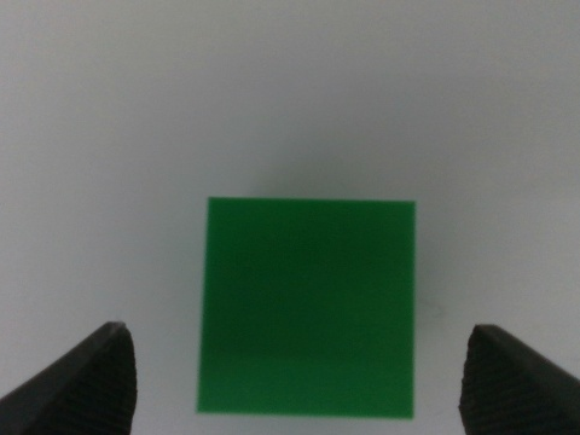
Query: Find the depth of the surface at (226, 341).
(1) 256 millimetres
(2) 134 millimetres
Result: (2) 134 millimetres
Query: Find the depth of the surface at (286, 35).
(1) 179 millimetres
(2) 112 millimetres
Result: (1) 179 millimetres
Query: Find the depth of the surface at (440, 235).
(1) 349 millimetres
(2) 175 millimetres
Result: (2) 175 millimetres
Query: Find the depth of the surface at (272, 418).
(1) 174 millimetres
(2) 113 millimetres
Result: (1) 174 millimetres
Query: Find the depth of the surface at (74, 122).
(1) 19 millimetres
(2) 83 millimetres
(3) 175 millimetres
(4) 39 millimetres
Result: (3) 175 millimetres
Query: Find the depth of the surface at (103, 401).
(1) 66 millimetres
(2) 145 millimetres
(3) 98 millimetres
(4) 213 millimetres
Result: (3) 98 millimetres
